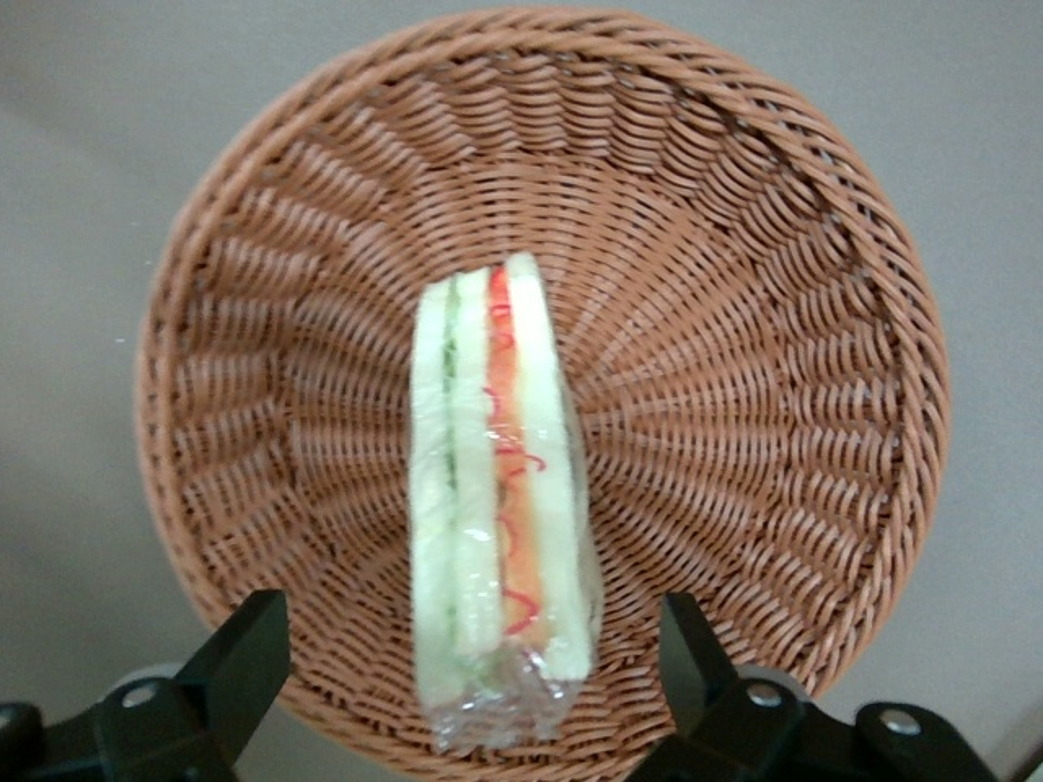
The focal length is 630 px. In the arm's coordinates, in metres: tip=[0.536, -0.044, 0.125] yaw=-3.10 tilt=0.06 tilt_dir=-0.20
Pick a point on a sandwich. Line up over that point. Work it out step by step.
Sandwich: at (494, 507)
Going straight down, the gripper lands at: (481, 593)
Offset right in the image ≈ 0.003 m
Offset up in the image ≈ 0.018 m
Image right, in the arm's axes = (cos(yaw), sin(yaw)) = (cos(-3.10), sin(-3.10)) = (-0.999, -0.042)
Image up, in the arm's axes = (-sin(yaw), cos(yaw)) = (0.042, -0.999)
Move = offset right × image right + offset up × image up = 0.003 × (-0.999, -0.042) + 0.018 × (0.042, -0.999) = (-0.002, -0.018) m
New position = tip + move = (0.536, -0.044) + (-0.002, -0.018) = (0.534, -0.062) m
Distance to move = √((-0.002)² + (-0.018)²) = 0.018 m
Lined up before the move (within 0.02 m)? 0.018 < 0.02, so yes
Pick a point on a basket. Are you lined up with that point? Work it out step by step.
Basket: at (783, 245)
Going straight down, the gripper lands at: (481, 593)
Offset right in the image ≈ 0.105 m
Offset up in the image ≈ 0.097 m
Image right, in the arm's axes = (cos(yaw), sin(yaw)) = (cos(-3.10), sin(-3.10)) = (-0.999, -0.042)
Image up, in the arm's axes = (-sin(yaw), cos(yaw)) = (0.042, -0.999)
Move = offset right × image right + offset up × image up = 0.105 × (-0.999, -0.042) + 0.097 × (0.042, -0.999) = (-0.101, -0.101) m
New position = tip + move = (0.536, -0.044) + (-0.101, -0.101) = (0.435, -0.145) m
Distance to move = √((-0.101)² + (-0.101)²) = 0.143 m
Lined up (within 0.02 m)? 0.143 ≥ 0.02, so no
